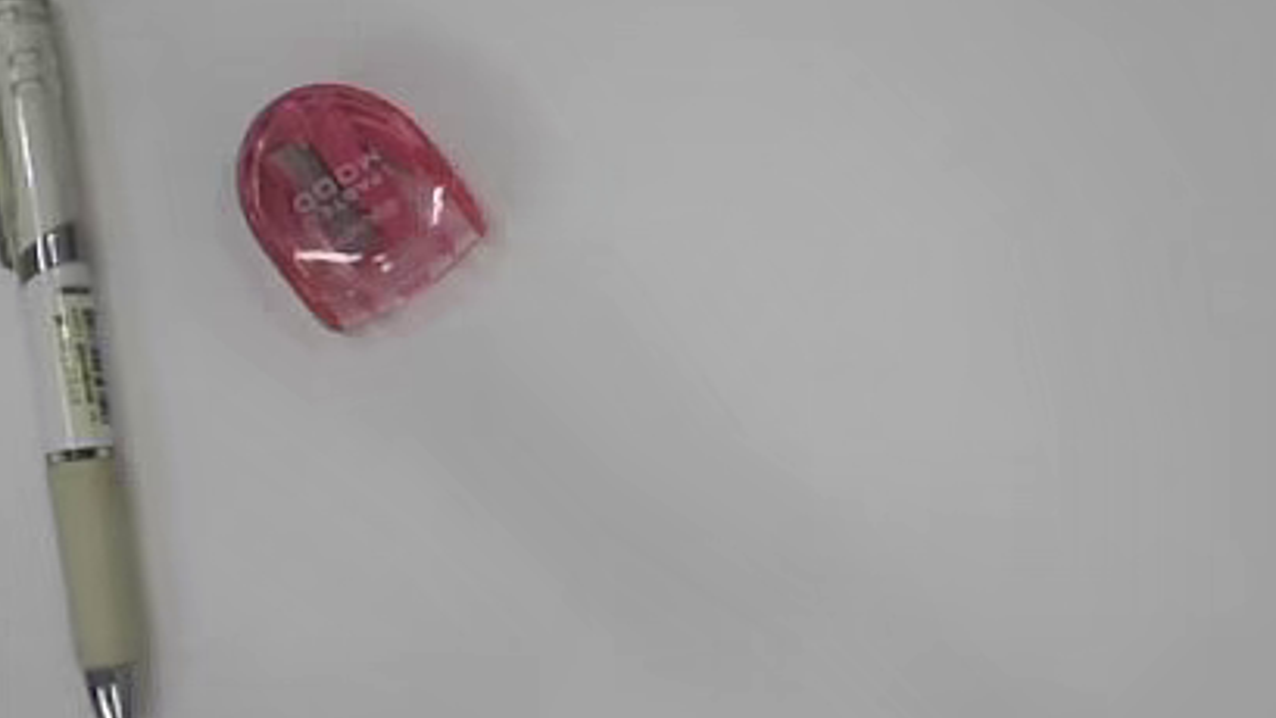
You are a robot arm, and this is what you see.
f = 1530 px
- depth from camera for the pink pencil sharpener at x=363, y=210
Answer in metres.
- 0.283 metres
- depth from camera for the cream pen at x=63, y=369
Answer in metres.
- 0.277 metres
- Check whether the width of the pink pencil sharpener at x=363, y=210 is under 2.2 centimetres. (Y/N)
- N
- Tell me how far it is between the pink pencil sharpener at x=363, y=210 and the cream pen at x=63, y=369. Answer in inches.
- 2.4 inches
